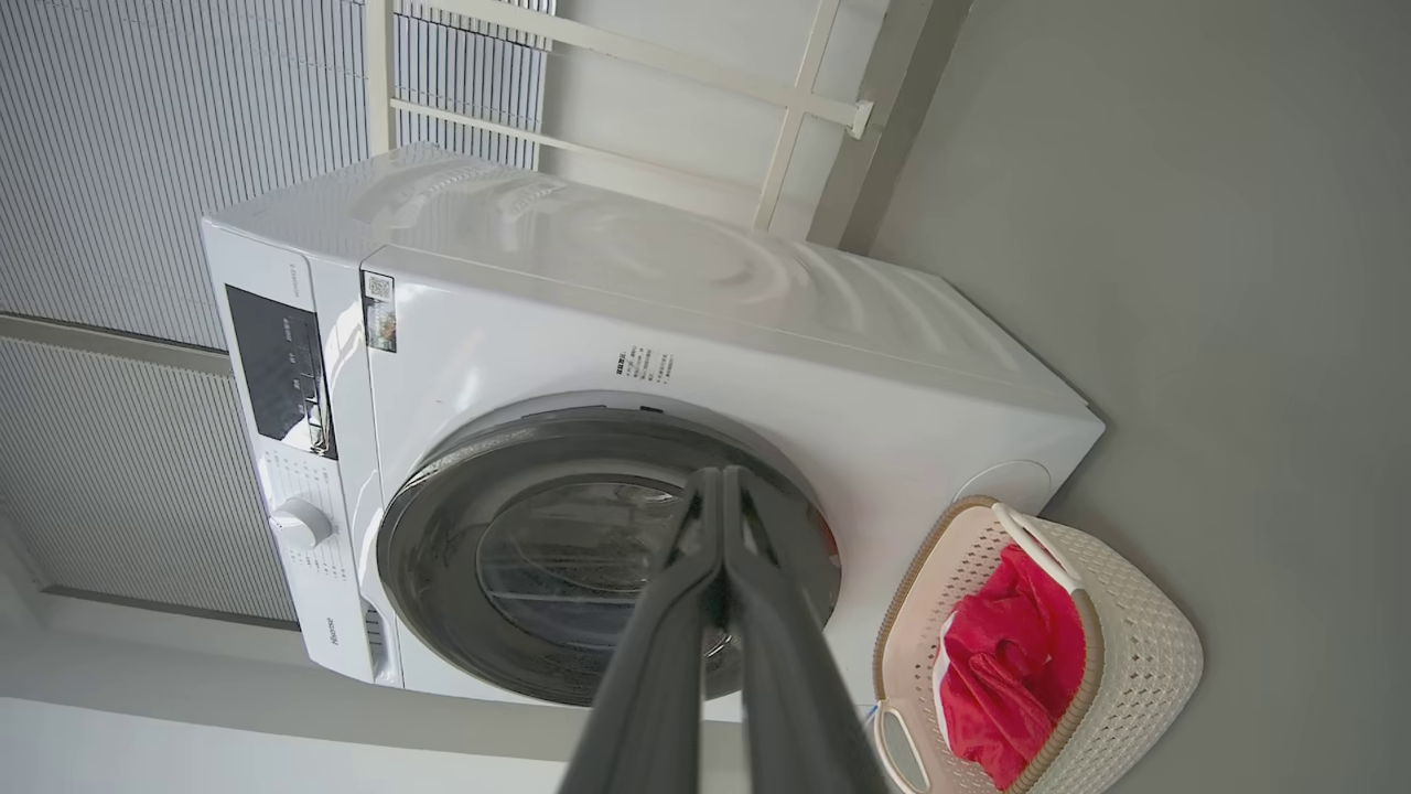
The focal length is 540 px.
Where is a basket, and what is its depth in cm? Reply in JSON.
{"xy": [1143, 643], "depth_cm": 36.3}
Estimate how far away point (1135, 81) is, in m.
0.56
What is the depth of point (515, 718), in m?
1.77
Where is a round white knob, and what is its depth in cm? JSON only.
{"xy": [301, 525], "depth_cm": 55.5}
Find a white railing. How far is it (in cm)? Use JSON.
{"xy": [796, 97], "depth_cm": 109.7}
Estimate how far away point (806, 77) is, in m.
1.07
